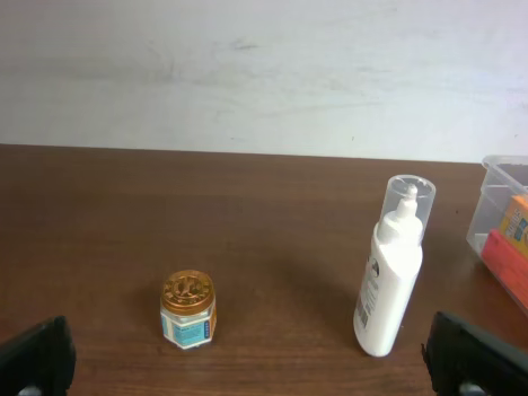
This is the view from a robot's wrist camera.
Operator: Which way, up or down in the image, would the small gold-lidded jar at 188,314 have to slide to end up at the white bottle at 396,254?
Robot: up
Operator: Given that the small gold-lidded jar at 188,314 won't move, must the white bottle at 396,254 go left or right to reach it?
Robot: left
